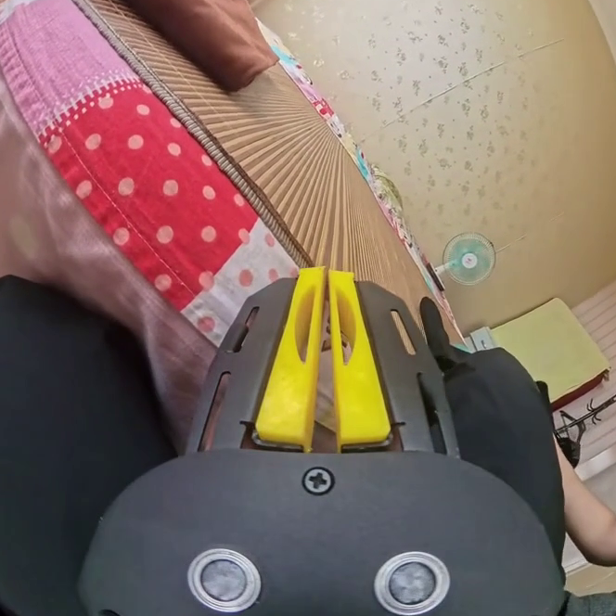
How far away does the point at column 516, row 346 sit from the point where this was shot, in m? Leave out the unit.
1.895

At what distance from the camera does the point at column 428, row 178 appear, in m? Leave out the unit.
1.452

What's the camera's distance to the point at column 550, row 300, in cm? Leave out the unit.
186.5

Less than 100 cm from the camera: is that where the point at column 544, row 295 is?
No.

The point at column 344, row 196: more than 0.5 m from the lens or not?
No.

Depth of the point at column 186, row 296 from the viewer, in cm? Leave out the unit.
12.9

